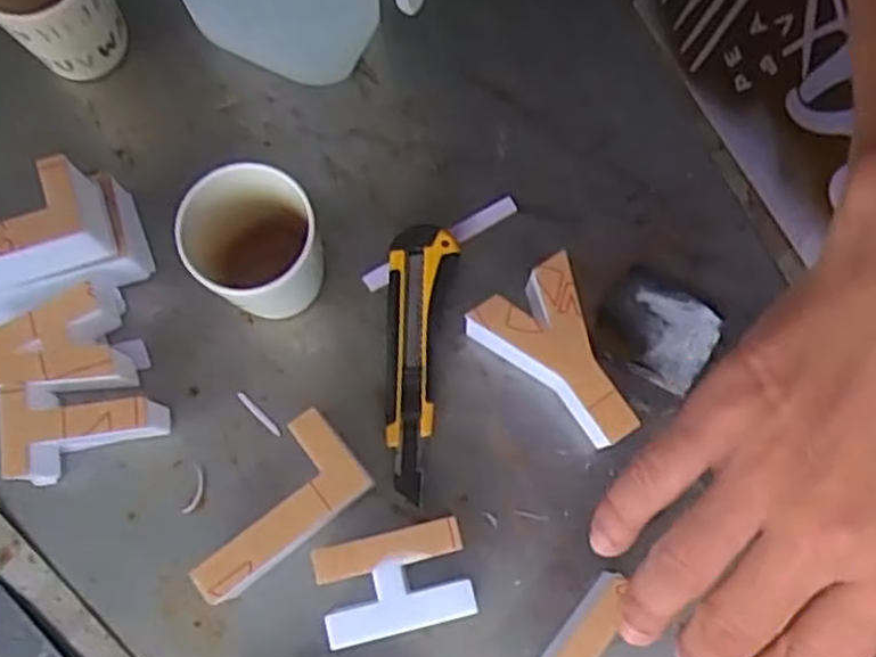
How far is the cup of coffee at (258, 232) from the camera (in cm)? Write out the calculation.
Opposite edges: (251, 161), (251, 316)
Physical size across the view ≈ 9.0 cm
Size in the image = 316 − 161 = 155 px
Focal length ≈ 830 px
Depth = focal length × physical size ÷ size in the image = 830 × 9.0 ÷ 155 = 48.2 cm
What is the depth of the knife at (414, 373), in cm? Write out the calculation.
Opposite edges: (434, 226), (396, 493)
Physical size across the view ≈ 16.4 cm
Size in the image = √((434 − 396)² + (493 − 226)²) = 270 px
Depth = focal length × physical size ÷ size in the image = 830 × 16.4 ÷ 270 = 50.4 cm
